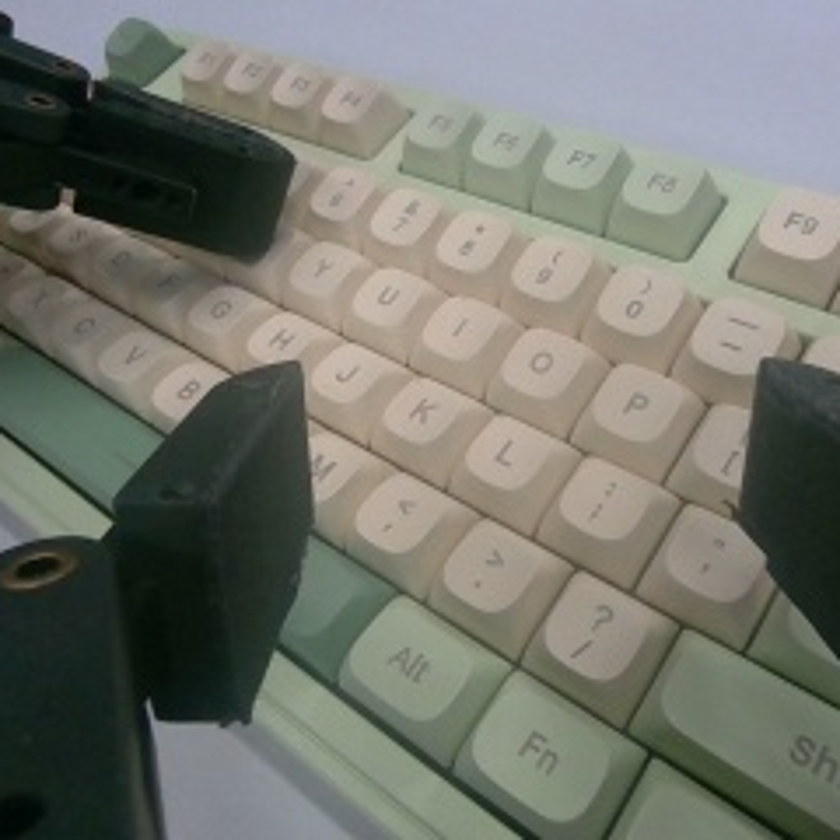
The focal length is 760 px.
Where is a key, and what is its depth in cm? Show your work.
Location: (575, 498)
Edge pixels: (560, 490), (653, 546)
Size in the image = sqrt((653 - 560)^2 + (546 - 490)^2) = 109 px
Real size ≈ 1.7 cm
Depth = focal length * real size / size in the image = 760 * 1.7 / 109 = 11.9 cm
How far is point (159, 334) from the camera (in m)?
0.174
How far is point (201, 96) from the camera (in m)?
0.216
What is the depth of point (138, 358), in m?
0.161
